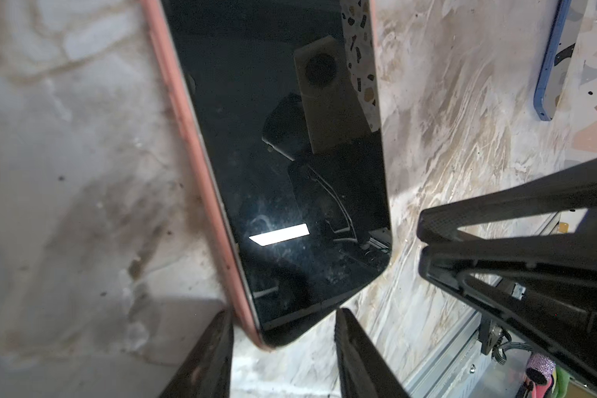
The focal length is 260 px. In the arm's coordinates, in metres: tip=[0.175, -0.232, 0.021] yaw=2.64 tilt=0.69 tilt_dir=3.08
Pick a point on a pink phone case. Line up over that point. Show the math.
Pink phone case: at (175, 102)
Where the gripper would land: (281, 328)
Error right in the picture ≈ -0.028 m
Error up in the picture ≈ 0.074 m
Picture right, in the arm's axes = (cos(yaw), sin(yaw)) = (cos(2.64), sin(2.64)) = (-0.877, 0.481)
Picture up, in the arm's axes = (-sin(yaw), cos(yaw)) = (-0.481, -0.877)
Move = error right × picture right + error up × picture up = -0.028 × (-0.877, 0.481) + 0.074 × (-0.481, -0.877) = (-0.011, -0.078) m
Goal = tip + move = (0.175, -0.232) + (-0.011, -0.078) = (0.164, -0.310) m
Distance to move = √((-0.011)² + (-0.078)²) = 0.079 m
Lined up before moving (within 0.02 m)? 0.079 ≥ 0.02, so no
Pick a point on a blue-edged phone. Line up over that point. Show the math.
Blue-edged phone: at (561, 42)
Where the gripper would land: (281, 328)
Error right in the picture ≈ 0.374 m
Error up in the picture ≈ 0.148 m
Picture right, in the arm's axes = (cos(yaw), sin(yaw)) = (cos(2.64), sin(2.64)) = (-0.877, 0.481)
Picture up, in the arm's axes = (-sin(yaw), cos(yaw)) = (-0.481, -0.877)
Move = error right × picture right + error up × picture up = 0.374 × (-0.877, 0.481) + 0.148 × (-0.481, -0.877) = (-0.399, 0.050) m
Goal = tip + move = (0.175, -0.232) + (-0.399, 0.050) = (-0.224, -0.182) m
Distance to move = √((-0.399)² + 0.050²) = 0.402 m
Lined up before moving (within 0.02 m)? 0.402 ≥ 0.02, so no
